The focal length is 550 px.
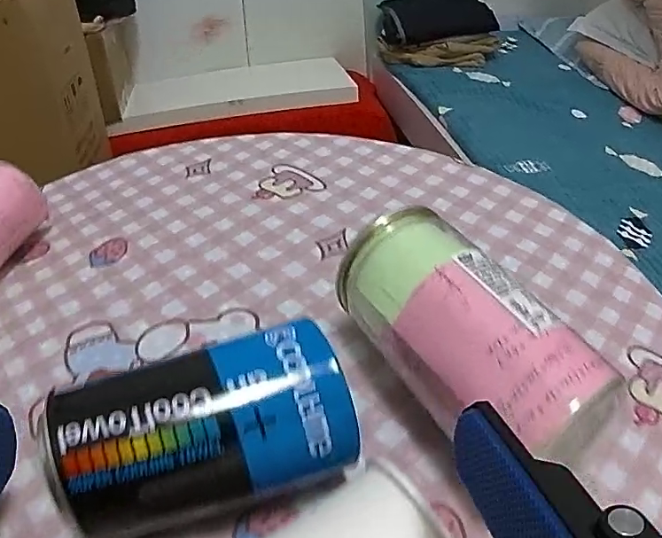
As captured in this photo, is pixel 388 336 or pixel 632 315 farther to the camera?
pixel 632 315

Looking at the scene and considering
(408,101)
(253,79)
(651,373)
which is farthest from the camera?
(253,79)

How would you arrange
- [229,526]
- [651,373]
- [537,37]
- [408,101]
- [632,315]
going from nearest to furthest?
[229,526] < [651,373] < [632,315] < [408,101] < [537,37]

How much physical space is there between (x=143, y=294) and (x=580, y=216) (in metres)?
0.782

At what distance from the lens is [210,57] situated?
62.07 inches

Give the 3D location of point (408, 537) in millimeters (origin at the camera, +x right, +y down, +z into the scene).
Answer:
(23, 72, 134)

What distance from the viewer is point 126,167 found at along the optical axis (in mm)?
448

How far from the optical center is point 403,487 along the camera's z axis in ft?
0.478

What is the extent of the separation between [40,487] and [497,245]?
0.299 m

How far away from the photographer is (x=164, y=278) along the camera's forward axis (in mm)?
331

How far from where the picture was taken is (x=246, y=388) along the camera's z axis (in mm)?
183

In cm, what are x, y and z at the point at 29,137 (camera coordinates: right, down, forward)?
(-56.3, -25.1, 90.2)

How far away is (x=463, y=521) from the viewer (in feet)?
0.672

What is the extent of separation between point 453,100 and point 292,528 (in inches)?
48.53

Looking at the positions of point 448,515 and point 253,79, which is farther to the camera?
point 253,79

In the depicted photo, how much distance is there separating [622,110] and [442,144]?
0.536m

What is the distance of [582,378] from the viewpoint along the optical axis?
0.177 metres

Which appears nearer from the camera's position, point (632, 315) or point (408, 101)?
point (632, 315)

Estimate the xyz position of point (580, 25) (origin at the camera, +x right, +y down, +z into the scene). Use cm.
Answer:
(77.0, -69.6, 138.6)

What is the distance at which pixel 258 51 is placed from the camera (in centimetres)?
160.6

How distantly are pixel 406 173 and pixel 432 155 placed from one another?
0.039m

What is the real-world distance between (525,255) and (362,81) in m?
1.410

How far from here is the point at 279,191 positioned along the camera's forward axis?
406mm
